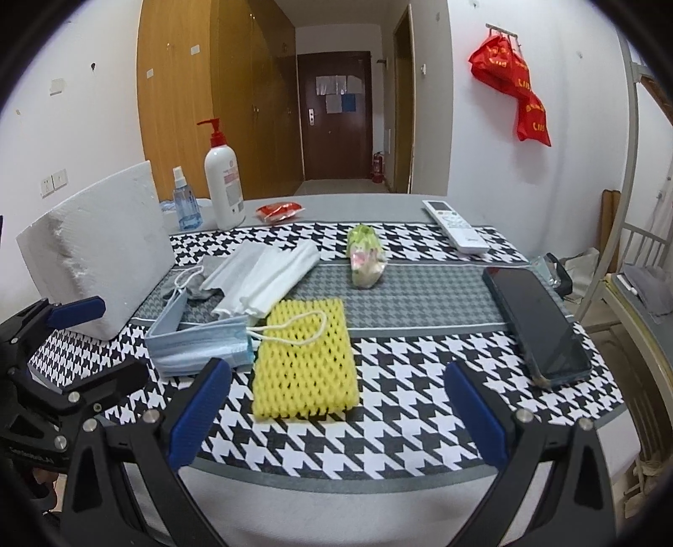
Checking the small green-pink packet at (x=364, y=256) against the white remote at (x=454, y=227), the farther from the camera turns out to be the white remote.
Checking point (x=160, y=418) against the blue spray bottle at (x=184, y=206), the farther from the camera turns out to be the blue spray bottle at (x=184, y=206).
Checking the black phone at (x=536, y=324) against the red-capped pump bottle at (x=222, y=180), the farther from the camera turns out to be the red-capped pump bottle.
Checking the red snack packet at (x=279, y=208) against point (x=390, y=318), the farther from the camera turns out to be the red snack packet at (x=279, y=208).
